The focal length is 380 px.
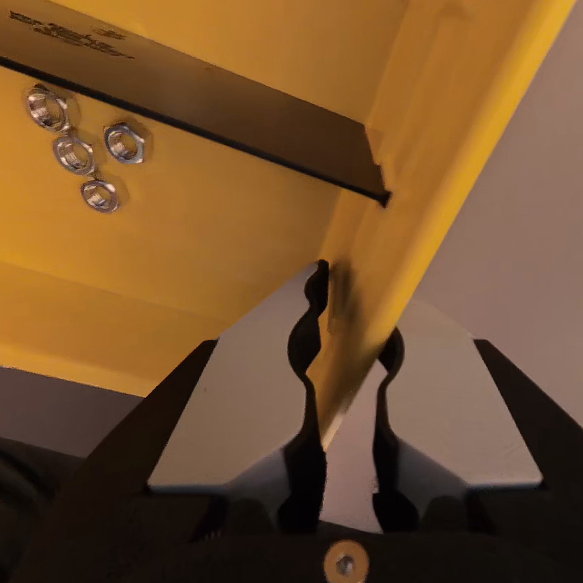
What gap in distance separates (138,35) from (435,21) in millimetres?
111

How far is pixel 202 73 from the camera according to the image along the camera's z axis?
0.14 m

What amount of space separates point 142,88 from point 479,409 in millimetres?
115

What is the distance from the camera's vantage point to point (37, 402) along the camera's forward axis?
0.31 metres

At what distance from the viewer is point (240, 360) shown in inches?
3.56

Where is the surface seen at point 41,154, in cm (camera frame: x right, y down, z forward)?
(-10.7, -6.0, 19.2)

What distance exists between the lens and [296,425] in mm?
73

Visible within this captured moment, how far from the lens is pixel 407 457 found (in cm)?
6.5

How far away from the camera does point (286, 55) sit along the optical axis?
0.491 ft

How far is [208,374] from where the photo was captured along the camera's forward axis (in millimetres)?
88

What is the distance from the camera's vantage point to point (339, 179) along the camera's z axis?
10.0 cm

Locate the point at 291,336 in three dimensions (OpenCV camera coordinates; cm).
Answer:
(0.1, 1.1, 9.6)

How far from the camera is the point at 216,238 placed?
0.660ft

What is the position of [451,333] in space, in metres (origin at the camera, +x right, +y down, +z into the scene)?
(0.041, 0.011, 0.090)
